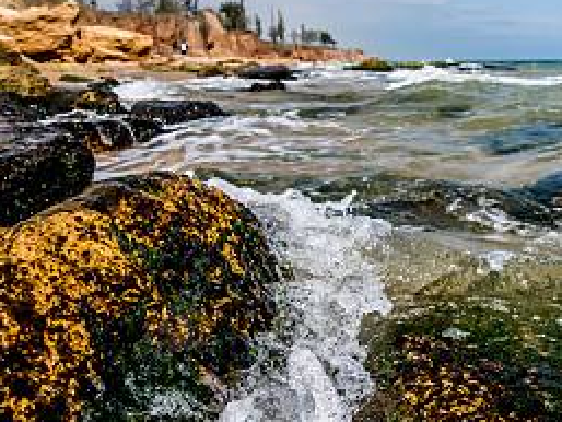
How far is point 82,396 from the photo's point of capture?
2592 millimetres

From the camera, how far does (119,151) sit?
1134 centimetres

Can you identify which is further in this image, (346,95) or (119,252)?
(346,95)

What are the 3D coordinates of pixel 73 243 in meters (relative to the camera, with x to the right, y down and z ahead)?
(-0.89, 0.13, 2.96)

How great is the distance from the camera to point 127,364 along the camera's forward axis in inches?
110

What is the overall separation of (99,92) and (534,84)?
729 inches

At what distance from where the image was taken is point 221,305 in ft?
10.9

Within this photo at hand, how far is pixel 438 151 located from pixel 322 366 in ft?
23.4

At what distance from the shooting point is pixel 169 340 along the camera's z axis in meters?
2.98

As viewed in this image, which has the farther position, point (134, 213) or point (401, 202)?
point (401, 202)

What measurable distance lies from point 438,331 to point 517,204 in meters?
3.18

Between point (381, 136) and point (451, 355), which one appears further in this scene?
point (381, 136)

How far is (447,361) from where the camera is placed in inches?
116

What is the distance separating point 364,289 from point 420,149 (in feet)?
20.5

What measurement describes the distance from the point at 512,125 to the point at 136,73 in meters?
24.4

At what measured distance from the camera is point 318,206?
20.4 ft

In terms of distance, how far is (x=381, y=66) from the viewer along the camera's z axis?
46.7 m

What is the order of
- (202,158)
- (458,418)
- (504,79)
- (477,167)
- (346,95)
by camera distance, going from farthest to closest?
(504,79) → (346,95) → (202,158) → (477,167) → (458,418)

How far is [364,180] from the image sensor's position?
301 inches

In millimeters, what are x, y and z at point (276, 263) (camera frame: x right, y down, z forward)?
(2, 340, 4145)

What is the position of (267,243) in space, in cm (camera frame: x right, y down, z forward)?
(-6, 21, 424)

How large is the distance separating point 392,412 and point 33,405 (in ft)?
4.58

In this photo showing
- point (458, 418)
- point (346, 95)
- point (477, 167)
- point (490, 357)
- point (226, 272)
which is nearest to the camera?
point (458, 418)
